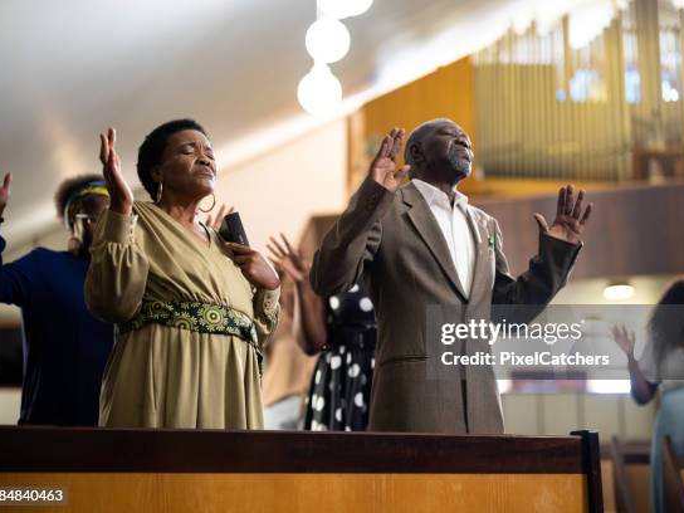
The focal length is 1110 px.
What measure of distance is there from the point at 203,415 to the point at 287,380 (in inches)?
207

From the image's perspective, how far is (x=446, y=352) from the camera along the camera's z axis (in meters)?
2.46

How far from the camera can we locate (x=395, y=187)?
7.67ft

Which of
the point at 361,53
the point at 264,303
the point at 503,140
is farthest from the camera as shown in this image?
the point at 503,140

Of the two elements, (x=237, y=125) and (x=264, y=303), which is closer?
(x=264, y=303)

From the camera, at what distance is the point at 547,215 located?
7521 mm

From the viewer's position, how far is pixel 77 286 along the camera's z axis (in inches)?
113

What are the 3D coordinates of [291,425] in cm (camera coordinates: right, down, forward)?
(-33, 109, 716)

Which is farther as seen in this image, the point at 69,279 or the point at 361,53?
the point at 361,53

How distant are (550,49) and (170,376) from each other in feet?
22.2

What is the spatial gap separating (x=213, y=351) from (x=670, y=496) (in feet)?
8.48

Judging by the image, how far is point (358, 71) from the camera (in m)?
6.79

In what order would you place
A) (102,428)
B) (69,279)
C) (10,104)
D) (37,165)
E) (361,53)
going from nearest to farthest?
(102,428), (69,279), (10,104), (37,165), (361,53)

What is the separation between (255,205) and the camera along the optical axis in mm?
8439

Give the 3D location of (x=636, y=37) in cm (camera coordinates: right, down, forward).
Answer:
(215, -160, 807)

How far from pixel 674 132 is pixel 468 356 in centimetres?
575

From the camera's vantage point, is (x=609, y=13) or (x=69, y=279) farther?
(x=609, y=13)

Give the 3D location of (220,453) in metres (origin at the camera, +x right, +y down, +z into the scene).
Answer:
(-0.20, 0.33, 1.87)

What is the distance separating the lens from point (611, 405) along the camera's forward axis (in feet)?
26.4

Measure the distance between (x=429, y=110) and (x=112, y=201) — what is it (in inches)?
239

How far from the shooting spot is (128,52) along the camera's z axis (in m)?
4.32

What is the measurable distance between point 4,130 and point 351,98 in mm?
3560

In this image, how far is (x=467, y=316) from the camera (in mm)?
2471
